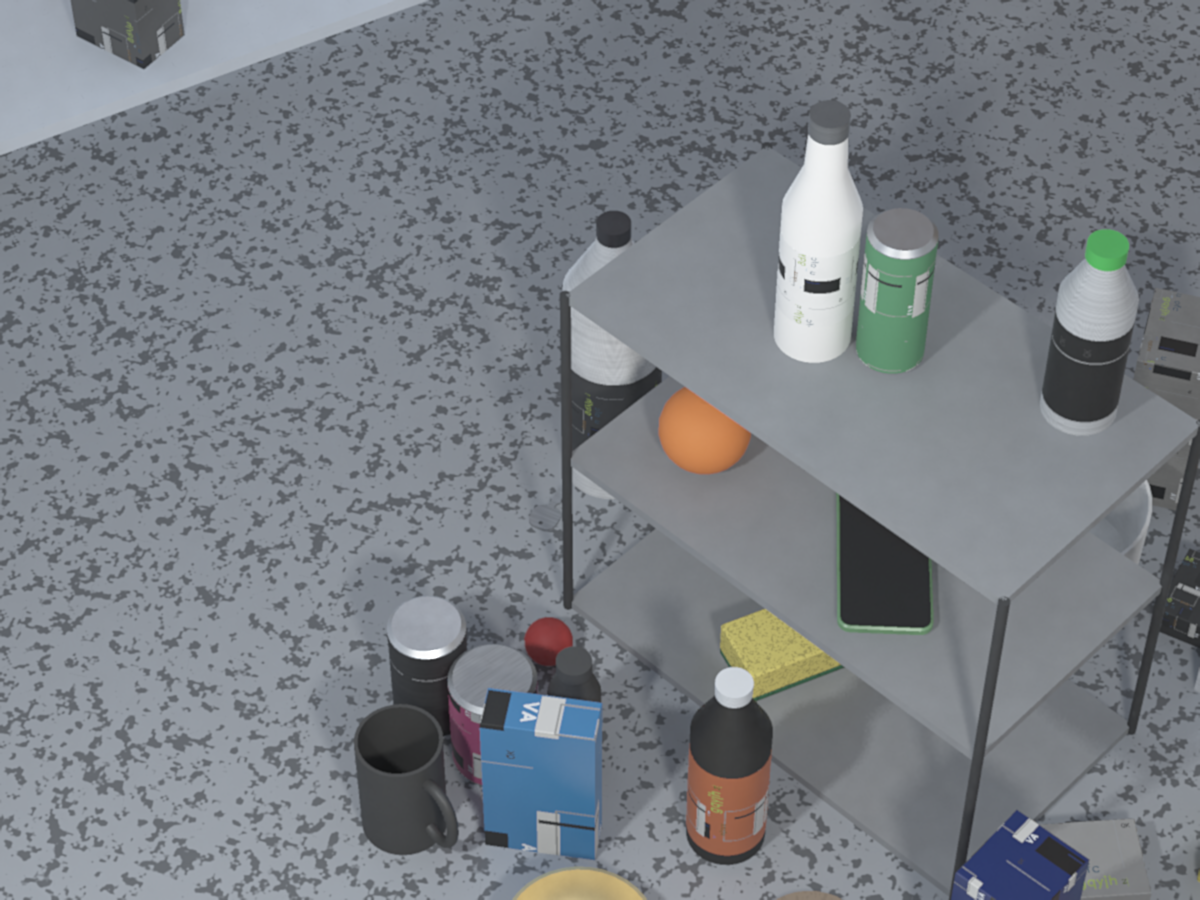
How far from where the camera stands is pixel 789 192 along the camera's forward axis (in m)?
2.211

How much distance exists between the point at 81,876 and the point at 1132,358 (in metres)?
1.105

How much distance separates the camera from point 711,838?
2.446 metres

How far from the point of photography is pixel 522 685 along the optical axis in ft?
8.057

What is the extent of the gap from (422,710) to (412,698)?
0.250 ft

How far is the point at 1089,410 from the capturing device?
87.94 inches

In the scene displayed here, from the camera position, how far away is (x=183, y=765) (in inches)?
99.84

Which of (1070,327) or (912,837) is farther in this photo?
(912,837)

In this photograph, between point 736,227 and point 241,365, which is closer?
point 736,227

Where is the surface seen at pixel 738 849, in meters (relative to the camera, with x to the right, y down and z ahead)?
(0.114, 0.329, 2.455)

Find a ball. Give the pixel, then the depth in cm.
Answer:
(547, 640), 257.6 cm

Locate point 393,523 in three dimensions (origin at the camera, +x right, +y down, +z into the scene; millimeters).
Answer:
(-188, 67, 2713)

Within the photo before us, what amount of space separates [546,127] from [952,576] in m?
0.850

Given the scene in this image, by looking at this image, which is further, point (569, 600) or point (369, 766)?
point (569, 600)

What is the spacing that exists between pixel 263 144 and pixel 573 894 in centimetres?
96.9

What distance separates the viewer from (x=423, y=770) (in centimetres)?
239.7

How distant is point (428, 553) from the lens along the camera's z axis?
2.690 meters

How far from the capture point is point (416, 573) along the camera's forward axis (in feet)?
8.774
